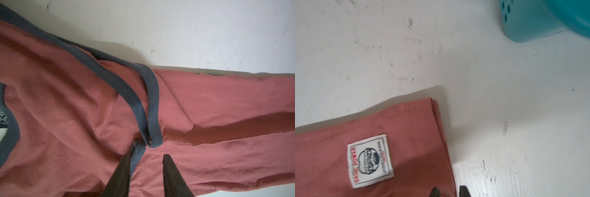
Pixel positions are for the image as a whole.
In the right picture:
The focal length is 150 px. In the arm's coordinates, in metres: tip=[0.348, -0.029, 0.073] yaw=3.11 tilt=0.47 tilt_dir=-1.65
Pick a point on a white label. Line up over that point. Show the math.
White label: at (369, 161)
Where the gripper would land: (445, 166)
Offset right in the picture: about -0.074 m
Offset up in the picture: about 0.006 m
Picture right, in the arm's axes = (cos(yaw), sin(yaw)) = (cos(3.11), sin(3.11)) = (-1.000, 0.032)
Picture up, in the arm's axes = (-sin(yaw), cos(yaw)) = (-0.032, -1.000)
Move = offset right * picture right + offset up * picture up = -0.074 * (-1.000, 0.032) + 0.006 * (-0.032, -1.000) = (0.074, -0.008) m
New position = tip + move = (0.348, -0.029) + (0.074, -0.008) = (0.422, -0.037) m
Distance to move = sqrt(0.074^2 + (-0.008)^2) = 0.074 m
Lined up already (within 0.02 m)? 0.074 >= 0.02, so no
